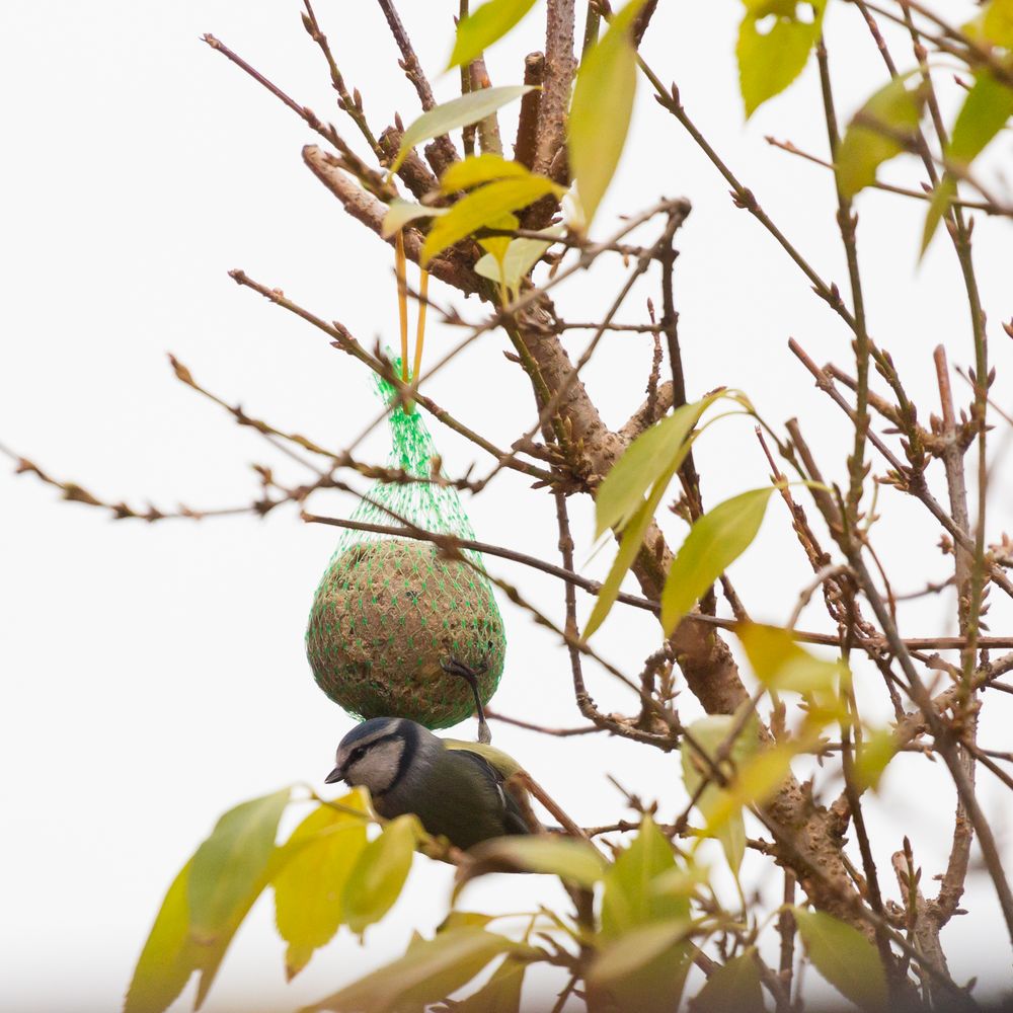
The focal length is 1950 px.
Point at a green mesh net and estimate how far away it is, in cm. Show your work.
Position in the image: (406, 600)
Endpoints: (391, 387), (403, 715)
Apparent span = √((403 − 391)² + (715 − 387)²) = 328 px
True span ≈ 11.0 cm
Depth = focal length × true span / apparent span = 1950 × 11.0 / 328 = 65.4 cm
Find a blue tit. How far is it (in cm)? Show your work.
Position in the image: (430, 780)
Endpoints: (340, 744), (527, 825)
Apparent span = √((527 − 340)² + (825 − 744)²) = 204 px
True span ≈ 7.2 cm
Depth = focal length × true span / apparent span = 1950 × 7.2 / 204 = 68.8 cm
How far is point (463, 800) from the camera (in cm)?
69.4
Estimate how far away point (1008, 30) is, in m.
0.32
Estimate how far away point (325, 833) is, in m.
0.34
